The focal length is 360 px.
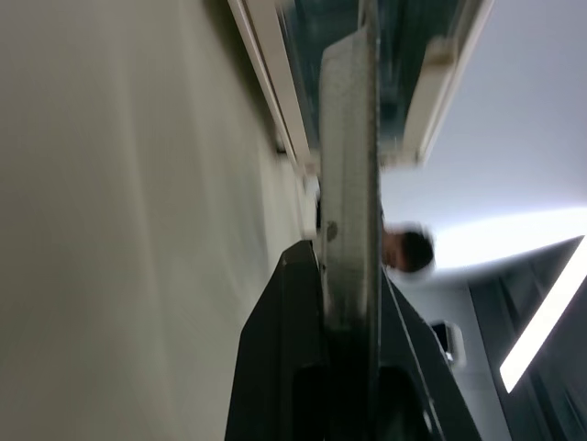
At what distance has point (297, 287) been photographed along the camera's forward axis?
70 mm

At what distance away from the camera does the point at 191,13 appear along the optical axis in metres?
0.193

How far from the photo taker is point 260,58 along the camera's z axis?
267mm

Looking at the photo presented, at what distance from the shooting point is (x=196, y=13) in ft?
0.654

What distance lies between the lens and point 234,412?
5.8 centimetres

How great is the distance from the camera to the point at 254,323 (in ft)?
0.218

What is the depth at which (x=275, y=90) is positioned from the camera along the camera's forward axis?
0.300 m

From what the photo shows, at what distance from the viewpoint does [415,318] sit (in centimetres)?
6.8
